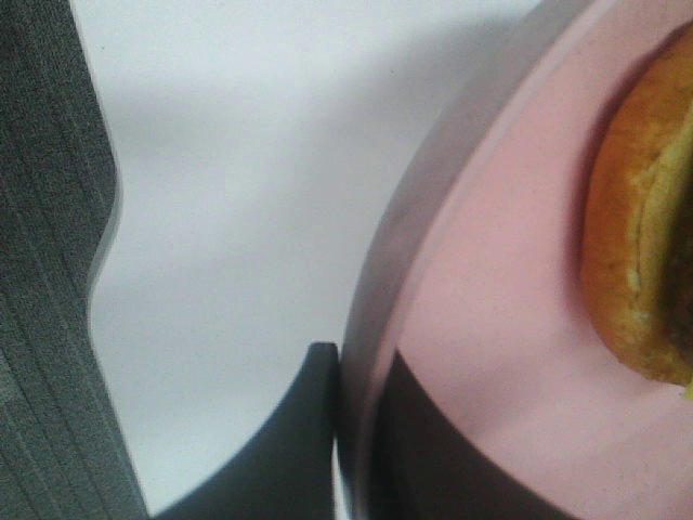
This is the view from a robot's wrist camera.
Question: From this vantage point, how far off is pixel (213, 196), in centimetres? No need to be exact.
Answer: 20 centimetres

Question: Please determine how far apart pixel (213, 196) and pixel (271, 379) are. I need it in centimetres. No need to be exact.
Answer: 8 centimetres

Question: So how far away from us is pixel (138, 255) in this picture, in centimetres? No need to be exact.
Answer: 19 centimetres

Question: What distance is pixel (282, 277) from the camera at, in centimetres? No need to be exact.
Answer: 22 centimetres

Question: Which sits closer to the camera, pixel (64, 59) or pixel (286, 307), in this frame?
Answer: Pixel (286, 307)

